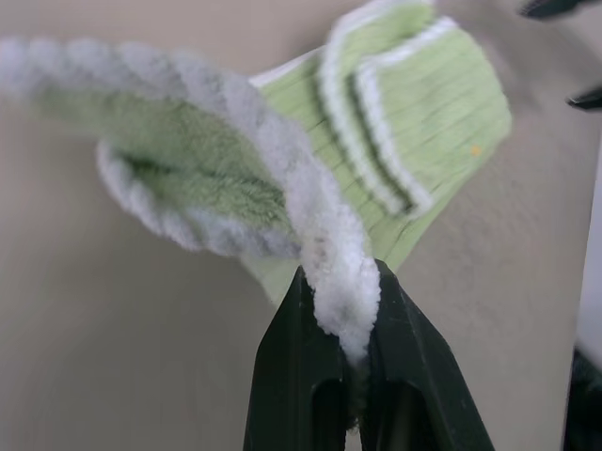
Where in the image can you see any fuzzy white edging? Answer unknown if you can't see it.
<330, 272>
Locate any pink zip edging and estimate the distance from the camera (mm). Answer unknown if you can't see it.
unknown
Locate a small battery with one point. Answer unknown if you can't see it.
unknown
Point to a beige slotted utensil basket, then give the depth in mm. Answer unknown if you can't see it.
unknown
